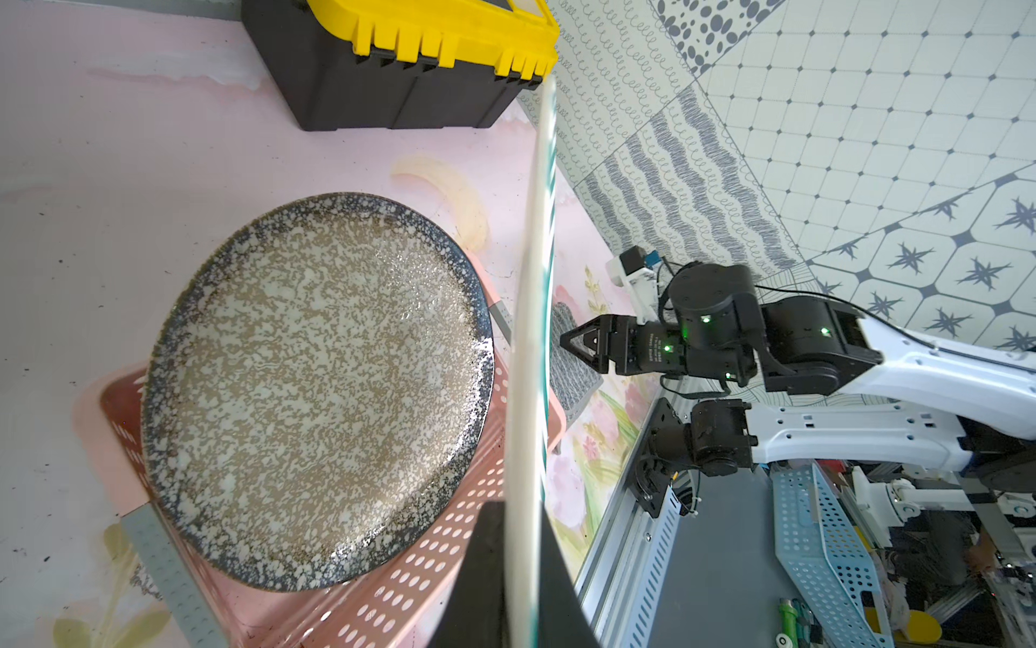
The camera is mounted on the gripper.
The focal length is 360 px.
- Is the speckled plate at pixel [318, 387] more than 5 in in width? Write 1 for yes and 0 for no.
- 1
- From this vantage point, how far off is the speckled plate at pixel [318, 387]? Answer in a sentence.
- The speckled plate at pixel [318, 387] is at a depth of 0.260 m.
